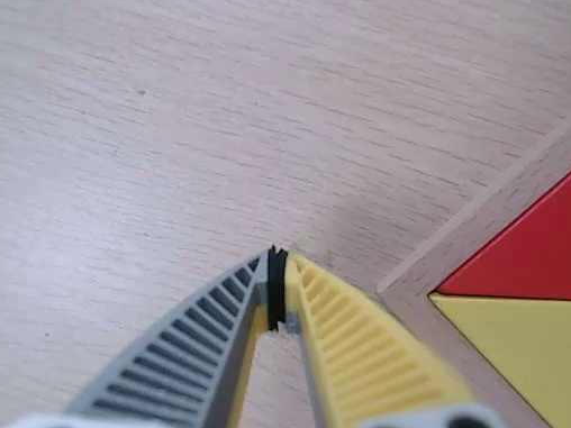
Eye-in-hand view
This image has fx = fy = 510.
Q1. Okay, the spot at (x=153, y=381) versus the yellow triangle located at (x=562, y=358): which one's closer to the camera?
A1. The spot at (x=153, y=381).

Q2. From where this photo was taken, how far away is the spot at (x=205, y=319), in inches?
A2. Roughly 4.0 inches.

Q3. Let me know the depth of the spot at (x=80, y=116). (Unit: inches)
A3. Roughly 5.9 inches.

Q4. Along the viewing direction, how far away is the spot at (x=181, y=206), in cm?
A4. Roughly 15.1 centimetres.

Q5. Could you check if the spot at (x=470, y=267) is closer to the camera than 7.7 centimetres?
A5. No.

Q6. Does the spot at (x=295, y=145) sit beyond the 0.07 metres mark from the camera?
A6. Yes.

